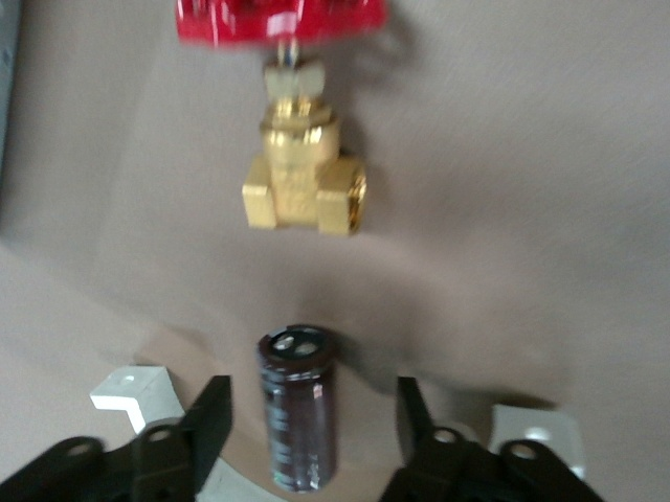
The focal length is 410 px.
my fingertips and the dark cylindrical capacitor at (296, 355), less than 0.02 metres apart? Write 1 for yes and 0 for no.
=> 0
